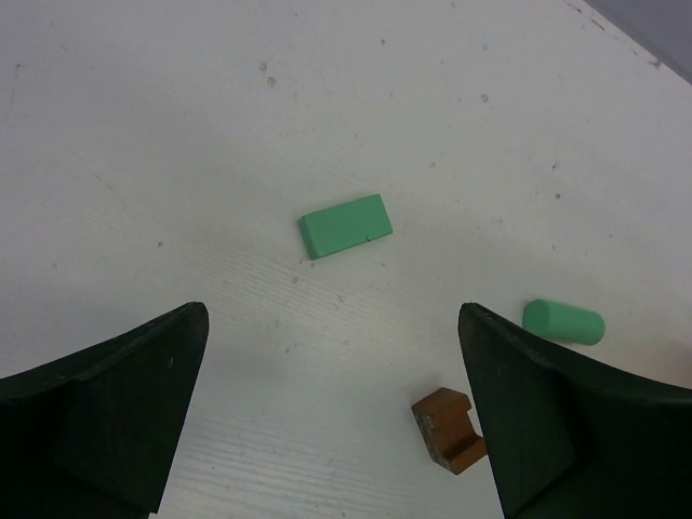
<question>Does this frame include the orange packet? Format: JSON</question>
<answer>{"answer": false}</answer>
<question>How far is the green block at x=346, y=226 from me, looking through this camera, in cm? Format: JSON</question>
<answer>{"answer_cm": 28.2}</answer>
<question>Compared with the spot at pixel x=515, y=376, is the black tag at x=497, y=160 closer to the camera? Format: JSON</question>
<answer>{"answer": null}</answer>
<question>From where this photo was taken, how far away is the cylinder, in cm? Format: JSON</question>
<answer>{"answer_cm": 32.6}</answer>
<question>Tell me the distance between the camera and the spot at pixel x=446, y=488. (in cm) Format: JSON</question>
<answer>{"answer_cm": 30.8}</answer>
